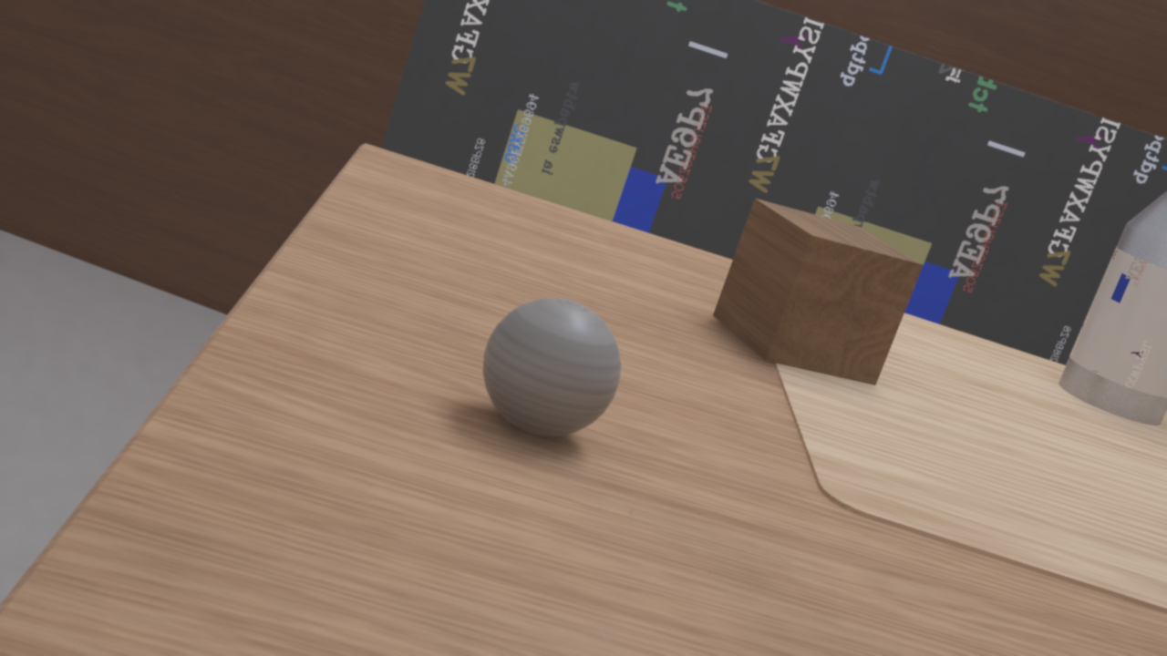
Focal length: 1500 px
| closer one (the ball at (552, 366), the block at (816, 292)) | the ball |
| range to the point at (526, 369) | 41.4 cm |
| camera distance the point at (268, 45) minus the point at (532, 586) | 286.9 cm |
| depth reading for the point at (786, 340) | 60.3 cm |
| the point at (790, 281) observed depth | 59.7 cm |
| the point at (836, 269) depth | 59.9 cm |
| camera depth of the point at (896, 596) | 40.5 cm |
